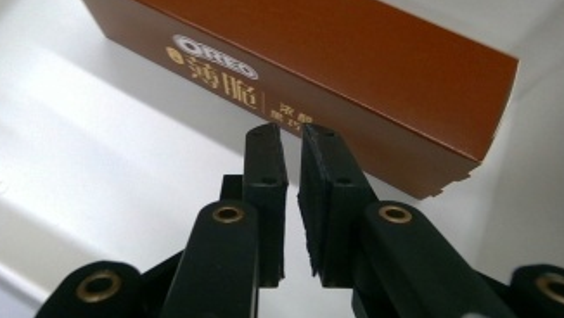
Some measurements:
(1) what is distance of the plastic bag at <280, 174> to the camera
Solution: I don't see any plastic bag in this image.
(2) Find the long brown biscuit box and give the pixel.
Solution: <307, 45>
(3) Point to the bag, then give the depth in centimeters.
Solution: I'd need a view that shows the bag, and this one doesn't.
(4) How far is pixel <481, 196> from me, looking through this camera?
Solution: 18.0cm
